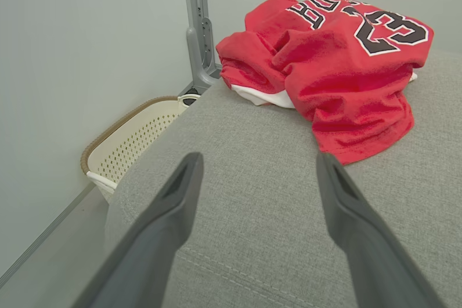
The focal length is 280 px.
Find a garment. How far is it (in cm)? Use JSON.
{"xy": [339, 71], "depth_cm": 27.3}
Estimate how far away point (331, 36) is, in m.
0.283
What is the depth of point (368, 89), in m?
0.283
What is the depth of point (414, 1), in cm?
68.1
